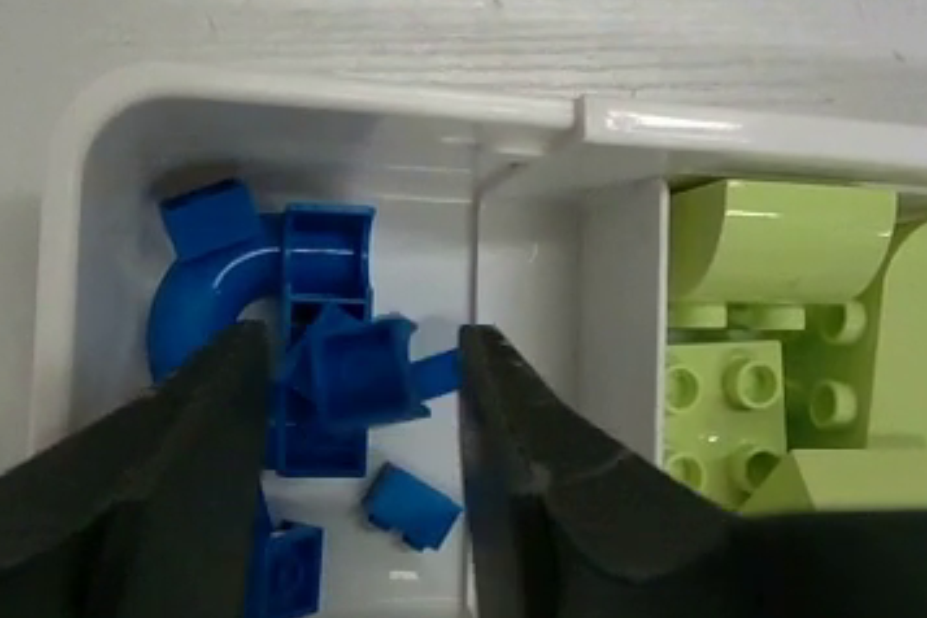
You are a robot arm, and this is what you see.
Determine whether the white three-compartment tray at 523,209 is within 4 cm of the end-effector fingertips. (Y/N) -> N
